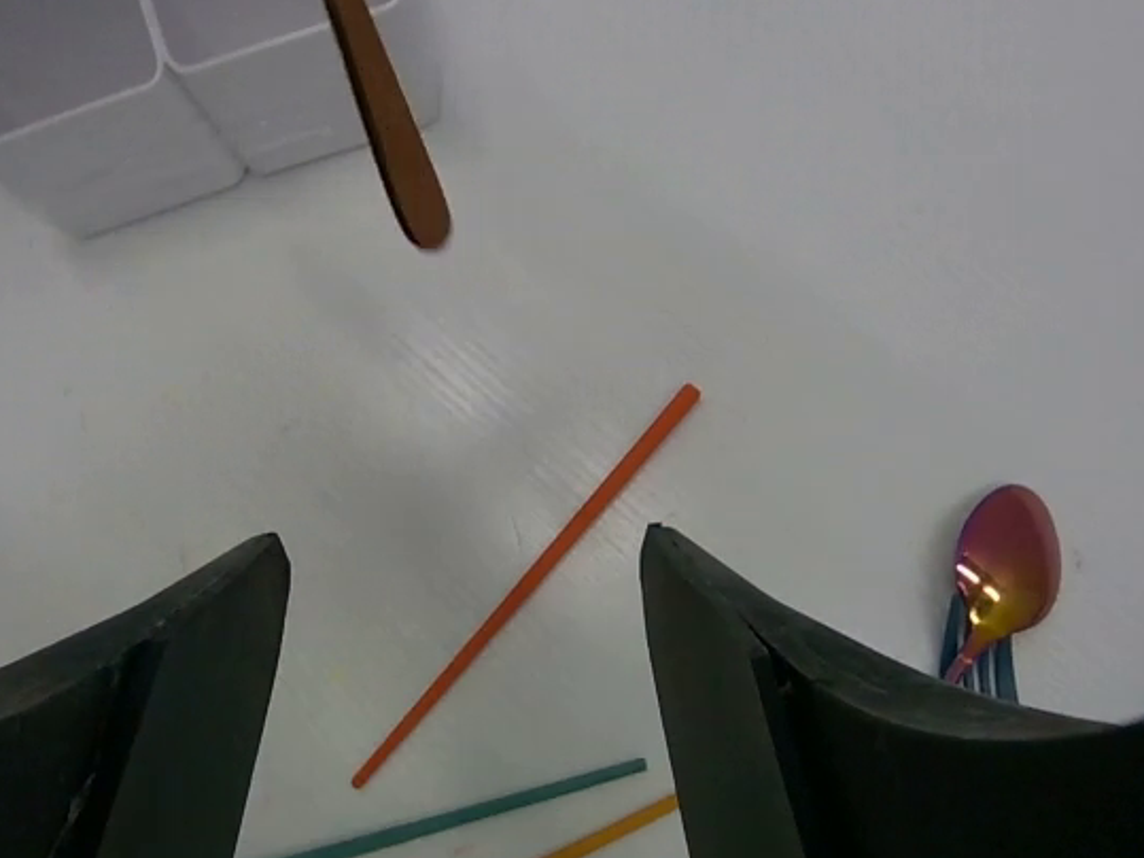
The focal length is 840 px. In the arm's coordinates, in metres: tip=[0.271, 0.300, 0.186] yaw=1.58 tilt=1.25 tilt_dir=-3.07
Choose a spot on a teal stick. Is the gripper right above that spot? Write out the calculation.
Teal stick: pixel (353, 848)
Spot straight below the gripper: (563, 655)
Error right in the picture ≈ -0.076 m
Error up in the picture ≈ -0.062 m
Picture right, in the arm's axes = (cos(yaw), sin(yaw)) = (cos(1.58), sin(1.58)) = (-0.009, 1.000)
Picture up, in the arm's axes = (-sin(yaw), cos(yaw)) = (-1.000, -0.009)
Move = error right × picture right + error up × picture up = -0.076 × (-0.009, 1.000) + (-0.062) × (-1.000, -0.009) = (0.063, -0.075) m
New position = tip + move = (0.271, 0.300) + (0.063, -0.075) = (0.334, 0.225) m
Length of the move = √(0.063² + (-0.075)²) = 0.098 m
Lined up (within 0.02 m)? 0.098 ≥ 0.02, so no
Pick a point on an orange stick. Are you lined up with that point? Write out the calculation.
Orange stick: pixel (688, 393)
Spot straight below the gripper: (563, 655)
Error right in the picture ≈ 0.052 m
Error up in the picture ≈ 0.092 m
Picture right, in the arm's axes = (cos(yaw), sin(yaw)) = (cos(1.58), sin(1.58)) = (-0.009, 1.000)
Picture up, in the arm's axes = (-sin(yaw), cos(yaw)) = (-1.000, -0.009)
Move = error right × picture right + error up × picture up = 0.052 × (-0.009, 1.000) + 0.092 × (-1.000, -0.009) = (-0.092, 0.051) m
New position = tip + move = (0.271, 0.300) + (-0.092, 0.051) = (0.179, 0.351) m
Length of the move = √((-0.092)² + 0.051²) = 0.105 m
Lined up (within 0.02 m)? 0.105 ≥ 0.02, so no
